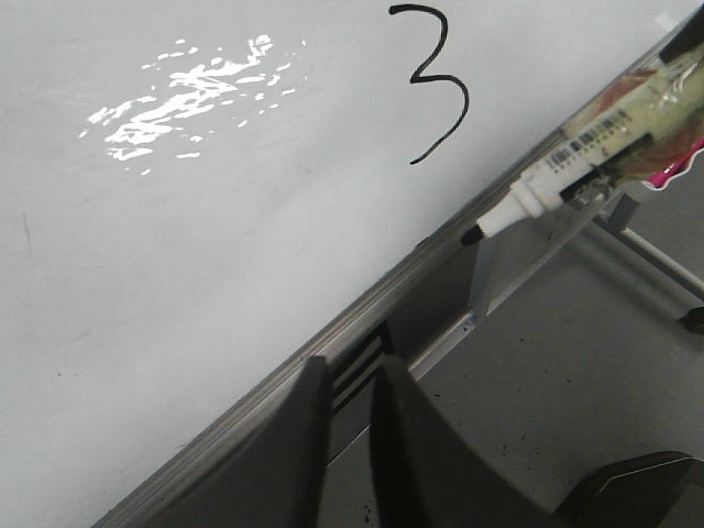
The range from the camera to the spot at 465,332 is 0.70 metres.
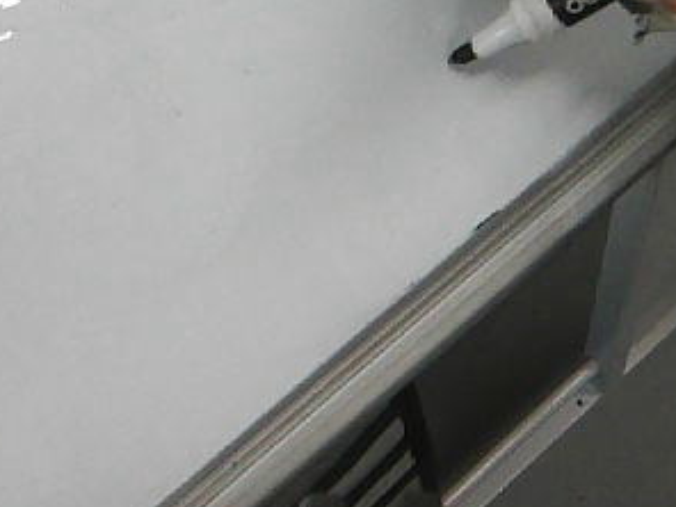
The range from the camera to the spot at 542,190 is 0.31 metres.
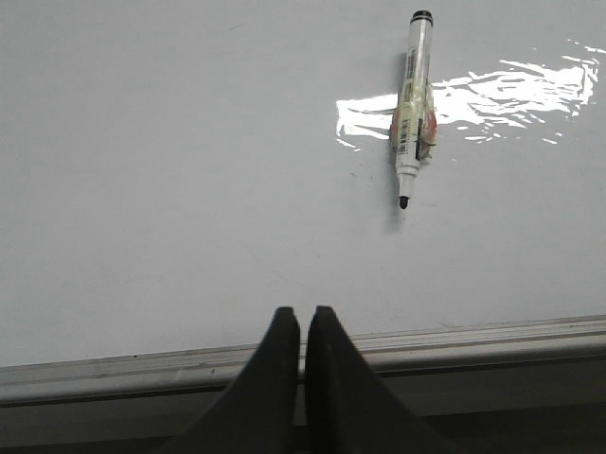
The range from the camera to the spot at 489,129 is 0.32 metres.
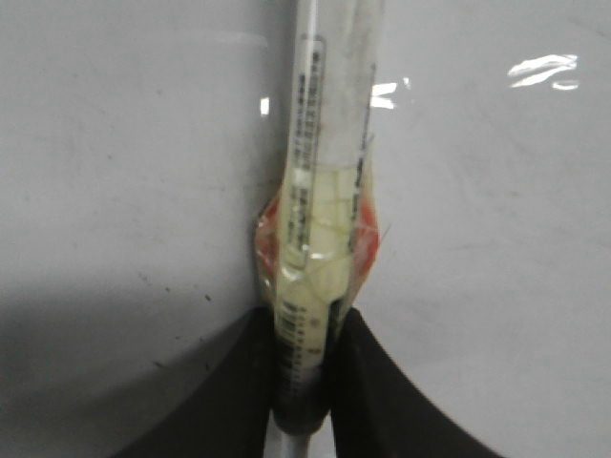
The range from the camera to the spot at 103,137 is 0.10 metres.
